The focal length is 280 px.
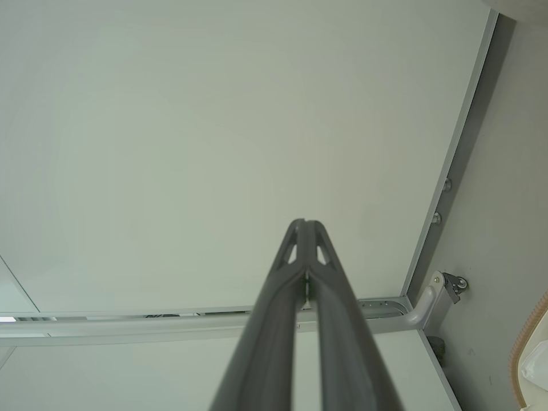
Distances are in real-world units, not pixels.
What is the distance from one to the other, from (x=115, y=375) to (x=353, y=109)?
0.841 meters

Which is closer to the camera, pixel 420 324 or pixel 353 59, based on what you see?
pixel 353 59

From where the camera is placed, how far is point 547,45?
17.24 inches

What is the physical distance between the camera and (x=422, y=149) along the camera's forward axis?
0.625 meters

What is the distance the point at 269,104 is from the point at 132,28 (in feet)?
0.903

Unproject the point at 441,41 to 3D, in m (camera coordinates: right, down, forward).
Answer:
(0.326, -0.319, 0.509)

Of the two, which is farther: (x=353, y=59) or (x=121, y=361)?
(x=121, y=361)

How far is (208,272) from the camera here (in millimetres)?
812

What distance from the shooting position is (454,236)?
725mm

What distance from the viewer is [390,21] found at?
1.626ft

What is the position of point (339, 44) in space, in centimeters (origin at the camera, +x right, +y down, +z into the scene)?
(12.5, -30.6, 51.9)

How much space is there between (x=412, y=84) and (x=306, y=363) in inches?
27.68

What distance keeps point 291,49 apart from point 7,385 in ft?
3.298

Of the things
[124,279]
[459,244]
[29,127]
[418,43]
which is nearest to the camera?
[418,43]

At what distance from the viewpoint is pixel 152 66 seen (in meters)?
0.538

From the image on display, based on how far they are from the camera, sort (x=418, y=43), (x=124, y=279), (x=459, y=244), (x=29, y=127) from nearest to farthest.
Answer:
(x=418, y=43) < (x=29, y=127) < (x=459, y=244) < (x=124, y=279)

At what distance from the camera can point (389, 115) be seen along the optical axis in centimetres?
58.6

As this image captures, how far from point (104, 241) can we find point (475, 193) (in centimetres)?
93.6

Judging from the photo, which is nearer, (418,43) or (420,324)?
(418,43)

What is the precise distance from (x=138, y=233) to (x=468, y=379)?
0.925 m

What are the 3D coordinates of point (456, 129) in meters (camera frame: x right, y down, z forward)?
(0.416, -0.173, 0.600)

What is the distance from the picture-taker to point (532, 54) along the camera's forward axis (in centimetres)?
46.8

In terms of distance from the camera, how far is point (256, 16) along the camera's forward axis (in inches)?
19.65
